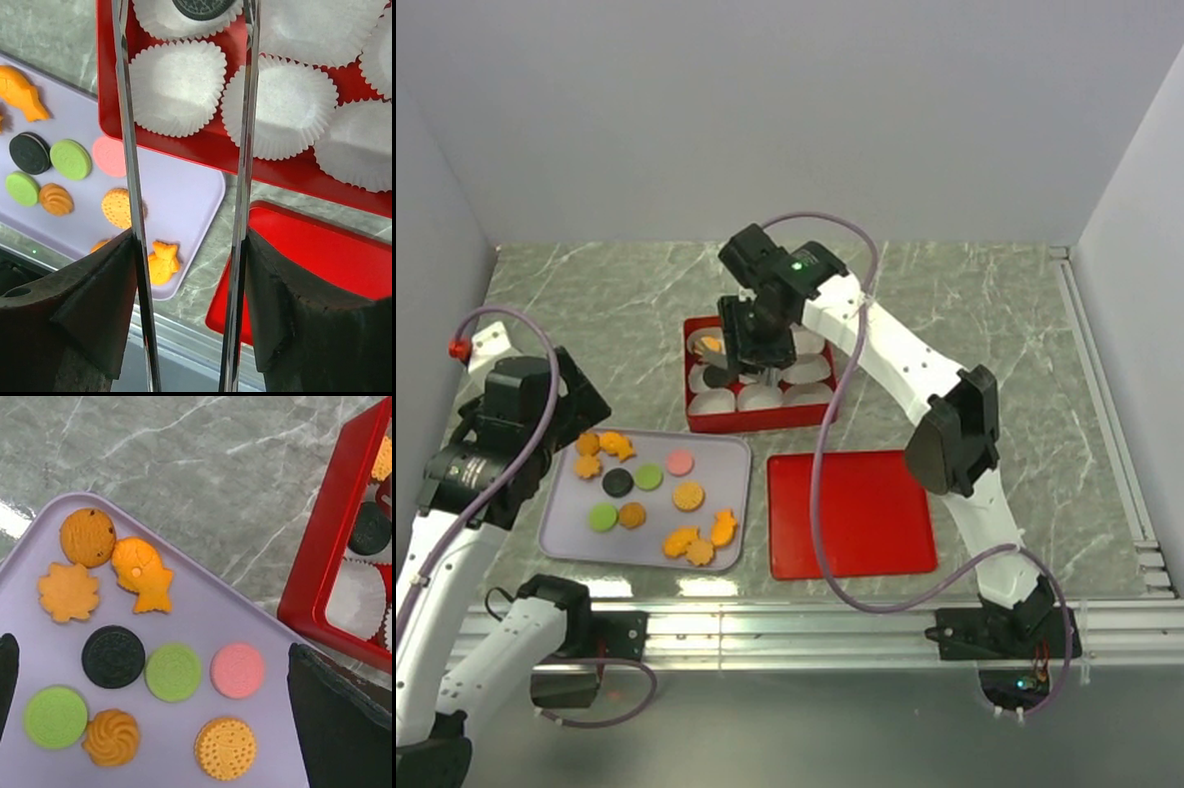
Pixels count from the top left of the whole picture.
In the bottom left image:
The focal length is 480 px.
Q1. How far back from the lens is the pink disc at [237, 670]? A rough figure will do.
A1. Its depth is about 375 millimeters.

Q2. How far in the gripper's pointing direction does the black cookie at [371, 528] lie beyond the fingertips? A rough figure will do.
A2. Approx. 221 millimeters.

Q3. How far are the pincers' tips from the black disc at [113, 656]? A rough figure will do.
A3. 198 millimeters from the fingertips.

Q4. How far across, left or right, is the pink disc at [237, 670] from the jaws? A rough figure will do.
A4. 58 millimeters right to line up with the pink disc at [237, 670].

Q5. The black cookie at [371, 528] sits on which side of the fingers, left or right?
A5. Confirmed: right.

